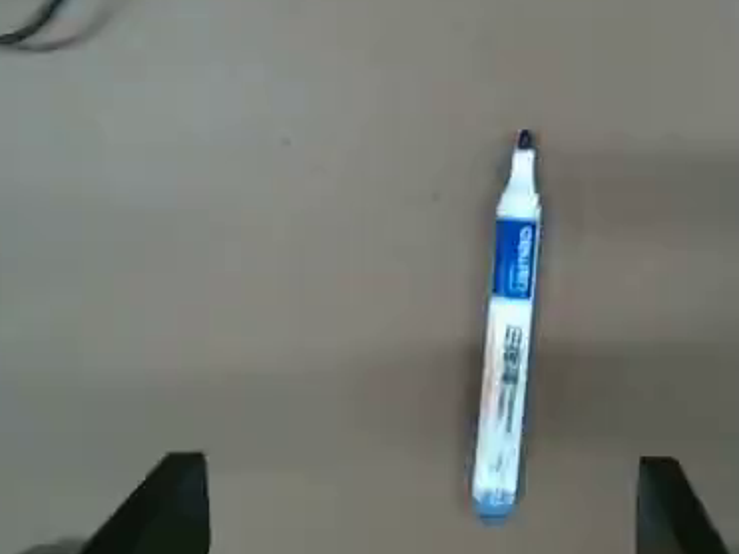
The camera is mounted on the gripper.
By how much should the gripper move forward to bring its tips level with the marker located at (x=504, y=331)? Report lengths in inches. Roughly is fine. 4 inches
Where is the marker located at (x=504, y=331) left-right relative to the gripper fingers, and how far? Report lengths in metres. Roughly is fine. right 0.02 metres
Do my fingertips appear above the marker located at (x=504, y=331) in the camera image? no
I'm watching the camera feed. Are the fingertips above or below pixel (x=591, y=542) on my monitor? above
